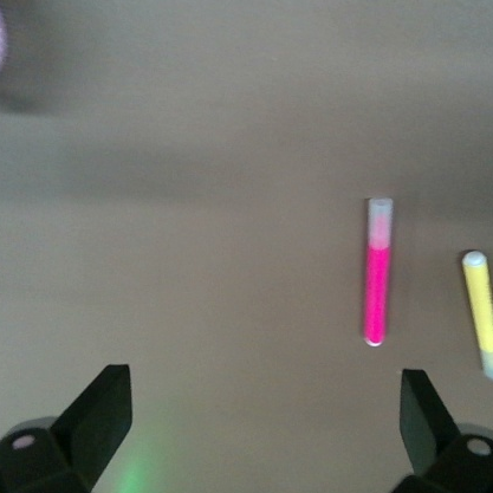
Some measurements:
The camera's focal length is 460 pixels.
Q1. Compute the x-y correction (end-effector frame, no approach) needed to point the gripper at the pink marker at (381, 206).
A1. 2.8 inches right, then 2.4 inches up

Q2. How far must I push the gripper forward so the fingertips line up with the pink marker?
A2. 6.3 inches

